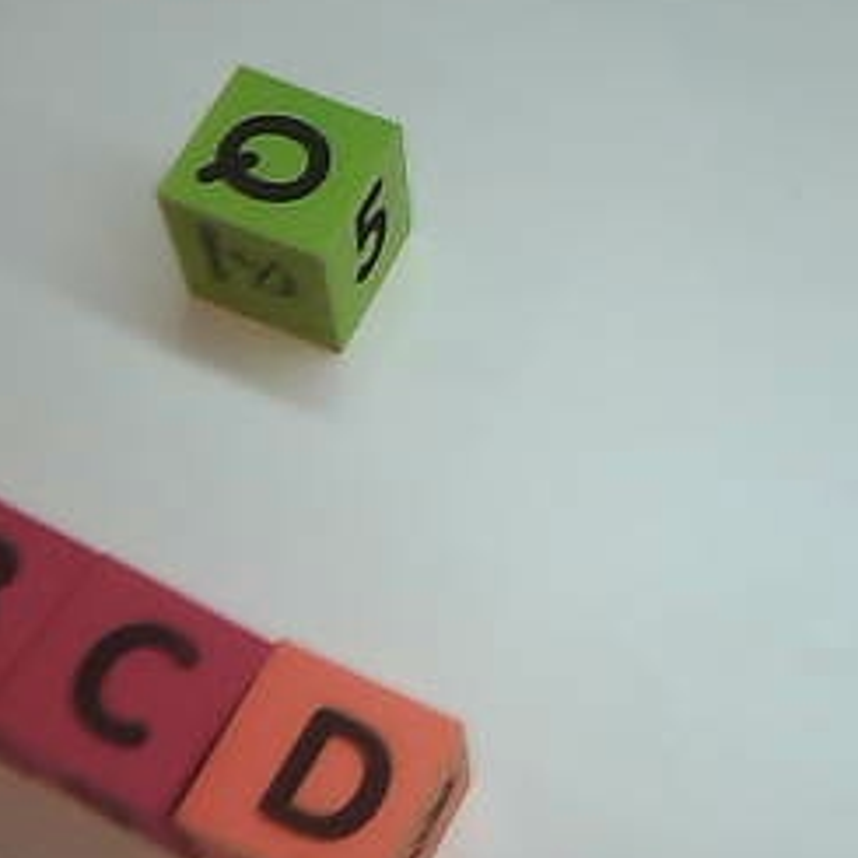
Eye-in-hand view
Q1. Looking at the picture, what's the actual width of the small green cube seen at [288, 201]? [centimeters]
A1. 7.2 cm.

Q2. Give me the direct distance from the small green cube seen at [288, 201] to the orange cube seen at [330, 779]. [centimeters]
A2. 16.6 cm.

